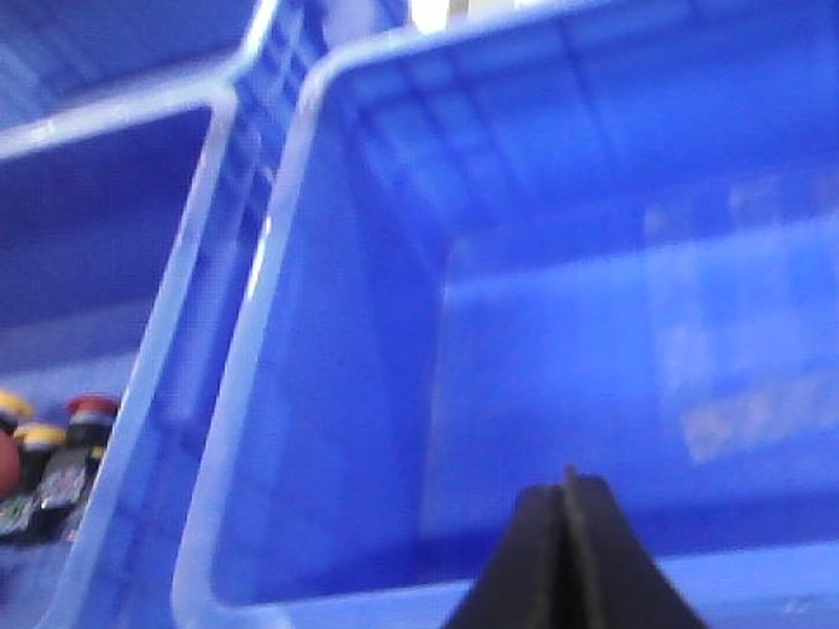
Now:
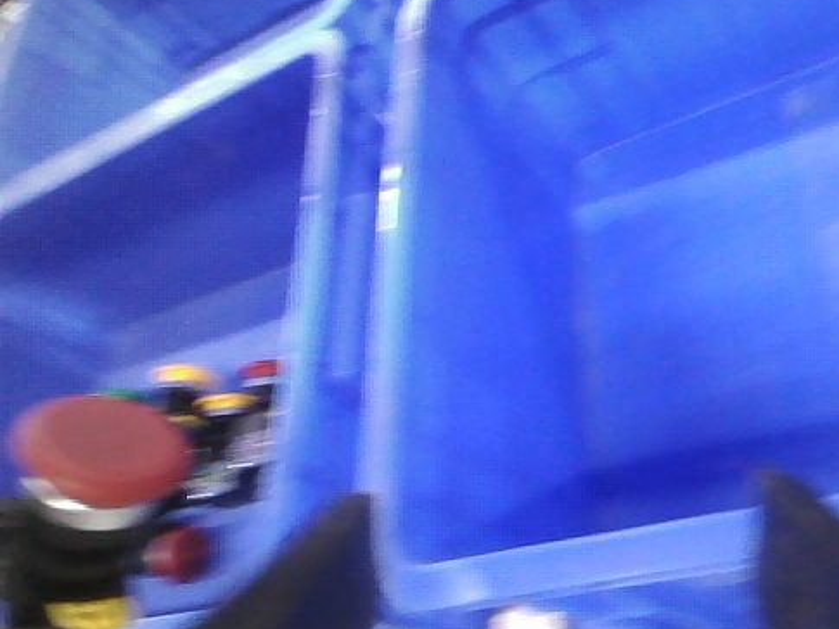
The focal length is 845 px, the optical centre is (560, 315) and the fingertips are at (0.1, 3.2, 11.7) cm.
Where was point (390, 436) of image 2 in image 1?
[216, 478]
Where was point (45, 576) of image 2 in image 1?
out of view
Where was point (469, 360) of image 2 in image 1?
[315, 414]
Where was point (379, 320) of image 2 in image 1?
[226, 365]
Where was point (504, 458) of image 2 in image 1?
[335, 515]
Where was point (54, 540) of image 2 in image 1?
out of view
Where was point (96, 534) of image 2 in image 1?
out of view
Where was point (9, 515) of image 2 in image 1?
out of view
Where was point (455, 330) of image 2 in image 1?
[305, 384]
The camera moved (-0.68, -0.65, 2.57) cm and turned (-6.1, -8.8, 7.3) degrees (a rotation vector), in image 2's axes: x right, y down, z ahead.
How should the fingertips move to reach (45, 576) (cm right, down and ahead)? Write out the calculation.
Match in image 1: out of view, so can't triangulate
Depth ~ 22.1 cm
Right of the camera ~ -13.3 cm
Down from the camera ~ 6.8 cm
From the fingertips = (right, down, depth) - fingertips = (-13.3, 6.8, 22.1) - (0.1, 3.2, 11.7) = (-13.4, 3.6, 10.4) cm
Between the fingers? no
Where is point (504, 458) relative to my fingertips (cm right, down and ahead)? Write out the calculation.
Match in image 1: (335, 515)
Lens distortion: small, but the parallax is too slight for a reliable depth
Depth ~ 37.6 cm
Right of the camera = (x - centre x) * depth / focal length = (504 - 560) * 37.6 / 845 = -2.5 cm
Down from the camera = (y - centre y) * depth / focal length = (458 - 315) * 37.6 / 845 = 6.4 cm
From the fingertips = (right, down, depth) - fingertips = (-2.5, 6.4, 37.6) - (0.1, 3.2, 11.7) = (-2.6, 3.2, 25.9) cm
Between the fingers? no
